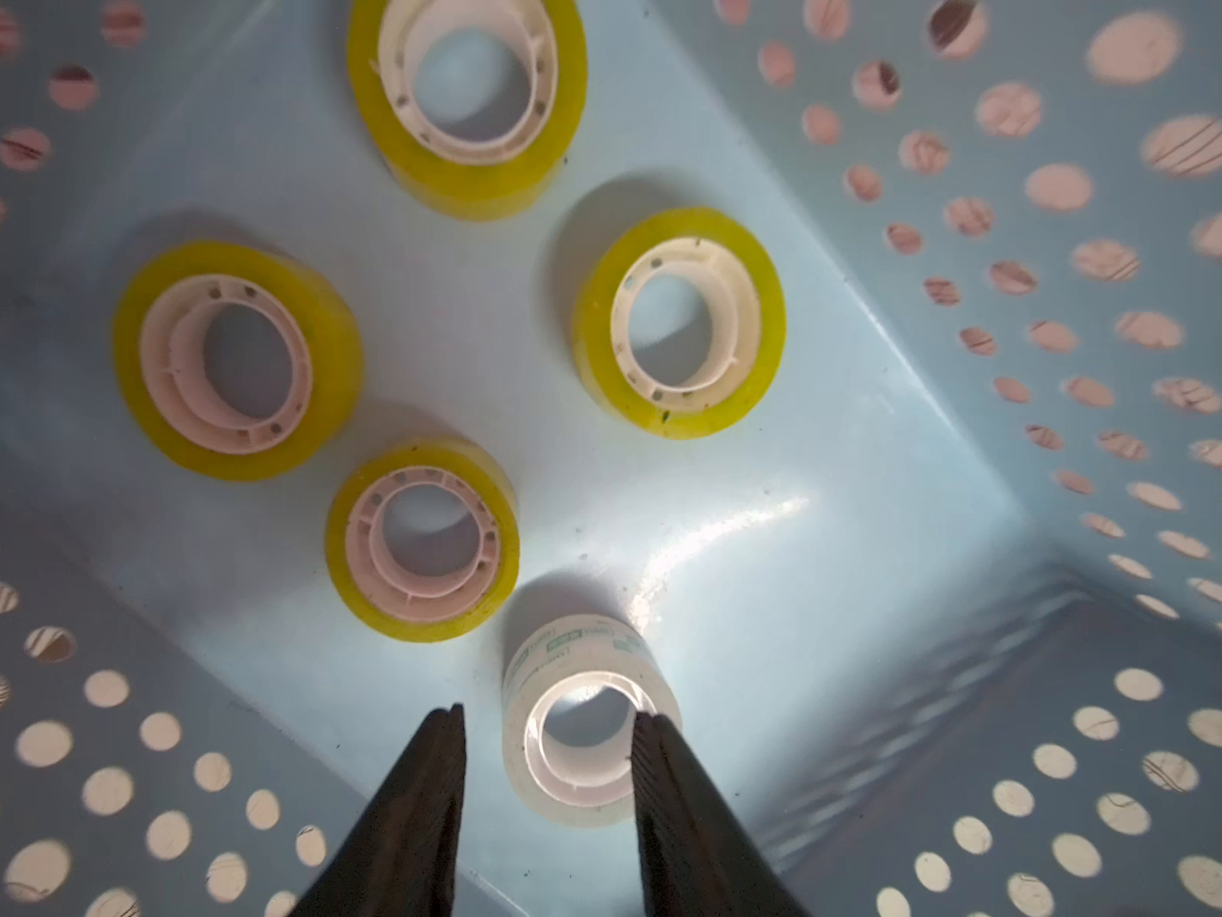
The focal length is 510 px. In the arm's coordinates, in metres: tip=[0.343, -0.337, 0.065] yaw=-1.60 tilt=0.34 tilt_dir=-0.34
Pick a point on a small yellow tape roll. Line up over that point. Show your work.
Small yellow tape roll: at (420, 609)
Where the gripper would land: (533, 614)
Gap right in the picture: about -0.029 m
Gap up in the picture: about 0.009 m
Picture right, in the arm's axes = (cos(yaw), sin(yaw)) = (cos(-1.60), sin(-1.60)) = (-0.029, -1.000)
Picture up, in the arm's axes = (-sin(yaw), cos(yaw)) = (1.000, -0.029)
Move = gap right * picture right + gap up * picture up = -0.029 * (-0.029, -1.000) + 0.009 * (1.000, -0.029) = (0.010, 0.029) m
Target = tip + move = (0.343, -0.337) + (0.010, 0.029) = (0.353, -0.308) m
Length of the move = sqrt(0.010^2 + 0.029^2) = 0.031 m
Already lined up (within 0.02 m)? 0.031 >= 0.02, so no
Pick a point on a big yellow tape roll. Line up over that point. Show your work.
Big yellow tape roll: at (486, 179)
Where the gripper would land: (533, 614)
Gap right in the picture: about -0.011 m
Gap up in the picture: about 0.101 m
Picture right, in the arm's axes = (cos(yaw), sin(yaw)) = (cos(-1.60), sin(-1.60)) = (-0.029, -1.000)
Picture up, in the arm's axes = (-sin(yaw), cos(yaw)) = (1.000, -0.029)
Move = gap right * picture right + gap up * picture up = -0.011 * (-0.029, -1.000) + 0.101 * (1.000, -0.029) = (0.101, 0.008) m
Target = tip + move = (0.343, -0.337) + (0.101, 0.008) = (0.444, -0.329) m
Length of the move = sqrt(0.101^2 + 0.008^2) = 0.101 m
Already lined up (within 0.02 m)? 0.101 >= 0.02, so no
